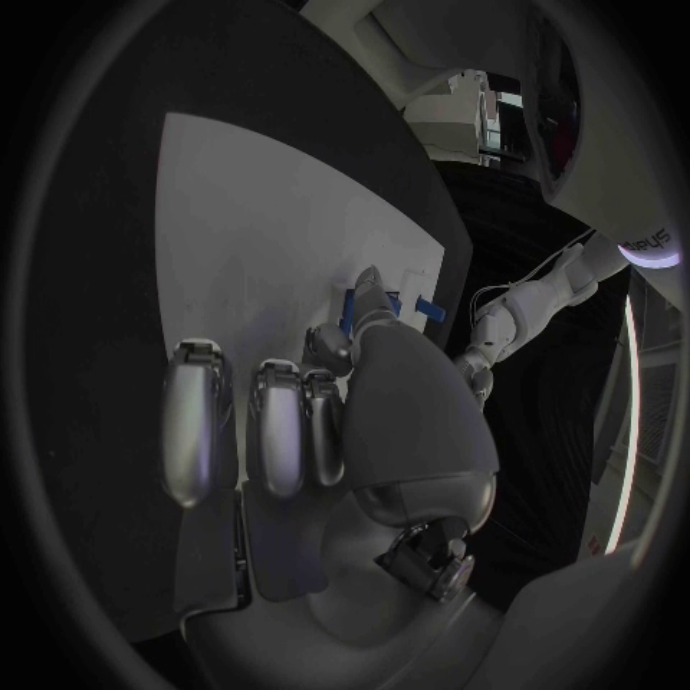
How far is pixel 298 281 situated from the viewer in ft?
0.397

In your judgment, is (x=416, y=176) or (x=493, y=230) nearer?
(x=416, y=176)

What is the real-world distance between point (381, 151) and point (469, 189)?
1.460 metres

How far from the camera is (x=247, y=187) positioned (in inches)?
3.11

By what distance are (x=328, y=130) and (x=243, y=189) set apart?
0.069m

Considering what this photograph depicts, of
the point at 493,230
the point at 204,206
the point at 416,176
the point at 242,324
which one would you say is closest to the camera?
the point at 204,206

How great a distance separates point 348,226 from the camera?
13.8 cm

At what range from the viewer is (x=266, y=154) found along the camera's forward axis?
0.260ft

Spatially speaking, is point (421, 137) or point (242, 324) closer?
point (242, 324)

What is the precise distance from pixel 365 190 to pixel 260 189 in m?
0.091

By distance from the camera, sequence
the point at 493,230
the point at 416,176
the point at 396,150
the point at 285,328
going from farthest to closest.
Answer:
1. the point at 493,230
2. the point at 416,176
3. the point at 396,150
4. the point at 285,328

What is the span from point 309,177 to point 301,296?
63 millimetres

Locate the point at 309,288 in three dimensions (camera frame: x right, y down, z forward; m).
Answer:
(-0.021, -0.031, 0.130)

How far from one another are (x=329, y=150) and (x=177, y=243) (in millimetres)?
103

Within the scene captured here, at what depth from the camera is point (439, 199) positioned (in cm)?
25.2

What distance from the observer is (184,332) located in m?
0.077

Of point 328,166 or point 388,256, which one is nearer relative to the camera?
point 328,166

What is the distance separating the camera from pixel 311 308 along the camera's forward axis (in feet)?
0.448

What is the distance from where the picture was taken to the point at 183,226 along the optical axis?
63 mm

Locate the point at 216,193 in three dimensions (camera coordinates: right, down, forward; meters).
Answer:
(-0.058, -0.057, 0.069)

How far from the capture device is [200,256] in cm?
7.3

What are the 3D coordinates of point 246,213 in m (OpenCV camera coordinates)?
(-0.048, -0.053, 0.083)
